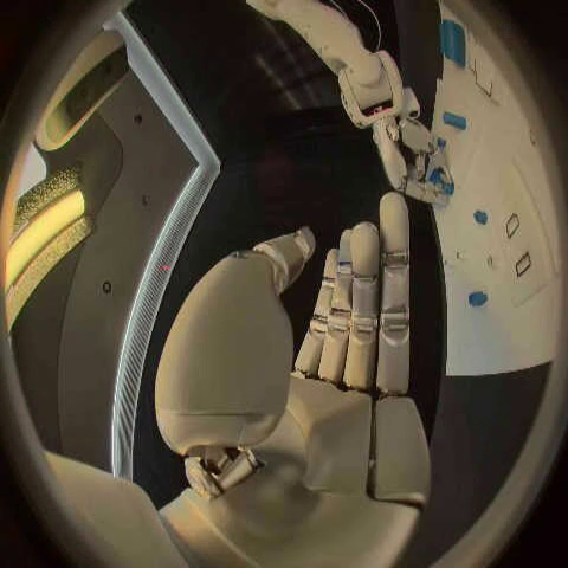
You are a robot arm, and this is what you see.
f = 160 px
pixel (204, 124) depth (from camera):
130.6 cm
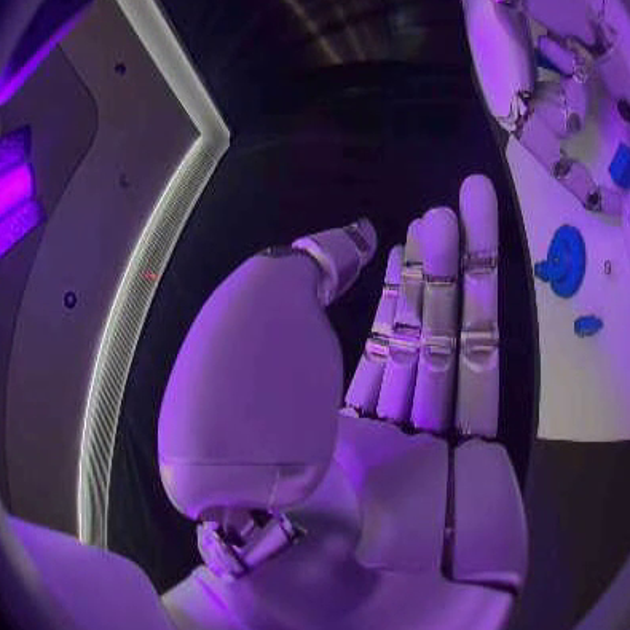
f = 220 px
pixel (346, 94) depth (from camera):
105.5 cm
